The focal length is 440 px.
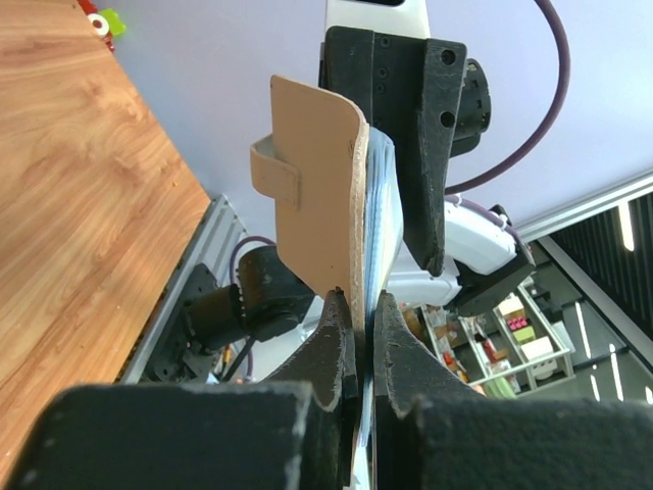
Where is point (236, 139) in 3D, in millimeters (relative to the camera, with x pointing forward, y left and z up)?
(724, 142, 169)

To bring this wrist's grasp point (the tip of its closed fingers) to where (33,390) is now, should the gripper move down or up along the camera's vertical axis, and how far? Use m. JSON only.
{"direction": "down", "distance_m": 0.079}

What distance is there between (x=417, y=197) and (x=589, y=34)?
2.104 ft

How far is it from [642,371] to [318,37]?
14.811 ft

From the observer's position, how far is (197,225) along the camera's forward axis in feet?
2.112

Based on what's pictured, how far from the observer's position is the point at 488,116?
31.8cm

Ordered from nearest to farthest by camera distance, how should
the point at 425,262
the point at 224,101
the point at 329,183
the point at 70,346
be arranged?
1. the point at 329,183
2. the point at 425,262
3. the point at 70,346
4. the point at 224,101

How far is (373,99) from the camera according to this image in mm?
224

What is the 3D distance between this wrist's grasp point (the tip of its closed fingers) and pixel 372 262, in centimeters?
2.0

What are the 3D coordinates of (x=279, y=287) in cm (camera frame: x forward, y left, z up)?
(45.5, 4.7, -4.3)

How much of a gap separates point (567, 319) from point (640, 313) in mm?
655

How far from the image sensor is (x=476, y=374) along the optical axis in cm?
422.8

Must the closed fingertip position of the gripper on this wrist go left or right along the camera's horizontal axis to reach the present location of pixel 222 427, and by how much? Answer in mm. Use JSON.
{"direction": "left", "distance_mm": 21}

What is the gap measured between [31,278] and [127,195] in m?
0.180

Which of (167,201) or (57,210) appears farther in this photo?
(167,201)

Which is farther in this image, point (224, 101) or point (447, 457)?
point (224, 101)

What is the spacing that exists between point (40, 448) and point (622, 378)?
485.3 centimetres

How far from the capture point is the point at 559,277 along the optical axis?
4469mm

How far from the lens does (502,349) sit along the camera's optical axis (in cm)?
422.8

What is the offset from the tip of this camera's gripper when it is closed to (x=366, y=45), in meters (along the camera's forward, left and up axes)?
(0.063, -0.006, 0.115)

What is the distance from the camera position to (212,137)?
0.722 m

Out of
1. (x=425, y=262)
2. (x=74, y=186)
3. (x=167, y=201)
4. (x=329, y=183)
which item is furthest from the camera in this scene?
(x=167, y=201)

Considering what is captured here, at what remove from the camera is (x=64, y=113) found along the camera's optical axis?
1.548 ft

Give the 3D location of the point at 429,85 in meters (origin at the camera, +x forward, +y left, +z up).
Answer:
(0.213, -0.050, 0.078)

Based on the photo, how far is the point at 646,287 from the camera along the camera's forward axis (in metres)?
3.756

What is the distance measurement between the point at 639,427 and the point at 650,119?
89.0 cm

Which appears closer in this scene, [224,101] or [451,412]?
[451,412]
